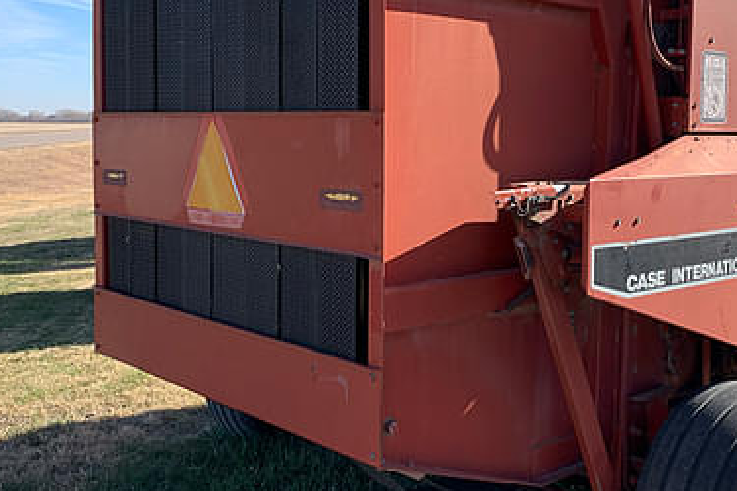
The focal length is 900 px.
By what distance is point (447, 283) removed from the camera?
2.74 m

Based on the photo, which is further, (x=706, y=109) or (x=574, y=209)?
(x=706, y=109)

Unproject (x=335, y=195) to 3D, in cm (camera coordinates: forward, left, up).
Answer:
(278, 10, 15)

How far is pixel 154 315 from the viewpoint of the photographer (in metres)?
3.74

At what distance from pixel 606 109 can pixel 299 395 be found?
56.0 inches

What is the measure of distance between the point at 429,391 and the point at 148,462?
7.97ft

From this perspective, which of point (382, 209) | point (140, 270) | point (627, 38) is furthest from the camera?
point (140, 270)

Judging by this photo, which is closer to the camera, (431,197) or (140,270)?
(431,197)

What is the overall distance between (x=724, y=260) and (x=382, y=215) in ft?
3.89

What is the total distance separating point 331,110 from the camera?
9.19 ft

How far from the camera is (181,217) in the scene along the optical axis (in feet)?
11.6

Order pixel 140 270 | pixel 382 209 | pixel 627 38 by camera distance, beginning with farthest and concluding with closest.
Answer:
pixel 140 270 → pixel 627 38 → pixel 382 209

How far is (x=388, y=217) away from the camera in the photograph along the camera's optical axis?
8.52 ft

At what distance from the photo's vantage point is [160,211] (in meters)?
3.66

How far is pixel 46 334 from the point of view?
768 cm

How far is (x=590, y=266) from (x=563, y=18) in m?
0.93

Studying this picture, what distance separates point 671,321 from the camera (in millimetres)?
2754

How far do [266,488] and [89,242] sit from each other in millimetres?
10056

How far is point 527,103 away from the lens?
289cm

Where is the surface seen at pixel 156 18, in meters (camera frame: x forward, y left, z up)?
(3.63, 0.83, 0.90)

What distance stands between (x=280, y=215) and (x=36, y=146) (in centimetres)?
4105

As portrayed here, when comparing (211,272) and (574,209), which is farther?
(211,272)

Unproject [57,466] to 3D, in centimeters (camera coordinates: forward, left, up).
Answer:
(477, 153, -110)
